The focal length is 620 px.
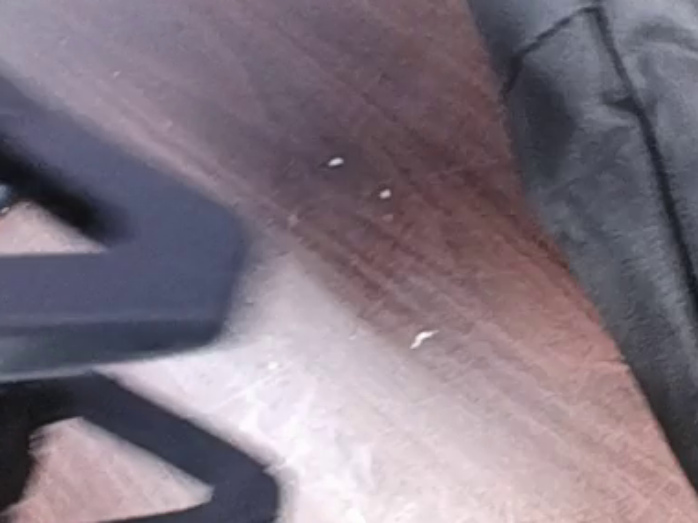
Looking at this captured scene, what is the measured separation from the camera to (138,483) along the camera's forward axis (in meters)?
0.24

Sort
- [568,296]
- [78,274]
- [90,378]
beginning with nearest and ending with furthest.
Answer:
1. [78,274]
2. [90,378]
3. [568,296]

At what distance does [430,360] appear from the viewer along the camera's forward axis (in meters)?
0.20

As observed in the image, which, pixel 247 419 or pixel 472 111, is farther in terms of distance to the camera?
pixel 247 419

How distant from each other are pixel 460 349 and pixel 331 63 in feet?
0.36

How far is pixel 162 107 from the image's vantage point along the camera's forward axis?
24.5 cm

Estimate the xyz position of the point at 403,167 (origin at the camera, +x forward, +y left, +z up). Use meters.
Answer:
(0.205, -0.018, 0.031)

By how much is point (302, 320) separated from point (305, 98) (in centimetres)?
7.9

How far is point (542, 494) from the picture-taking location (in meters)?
0.18

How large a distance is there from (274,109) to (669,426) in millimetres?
174

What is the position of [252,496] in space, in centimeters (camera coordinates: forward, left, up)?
(10.1, 1.7, -4.0)

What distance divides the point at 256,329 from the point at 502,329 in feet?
0.29

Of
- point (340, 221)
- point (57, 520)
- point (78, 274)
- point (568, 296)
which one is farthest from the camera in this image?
point (57, 520)

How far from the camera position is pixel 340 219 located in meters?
0.21

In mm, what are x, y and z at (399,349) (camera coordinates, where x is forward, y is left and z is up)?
(203, -17, -29)

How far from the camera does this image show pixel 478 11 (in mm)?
194

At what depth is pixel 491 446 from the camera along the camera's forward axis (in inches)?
7.49

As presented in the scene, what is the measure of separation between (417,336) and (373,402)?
27mm

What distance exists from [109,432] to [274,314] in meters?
0.11

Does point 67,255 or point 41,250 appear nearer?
point 67,255

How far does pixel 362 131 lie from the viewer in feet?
0.69

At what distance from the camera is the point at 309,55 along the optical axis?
0.22 meters

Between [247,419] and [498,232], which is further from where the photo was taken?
[247,419]
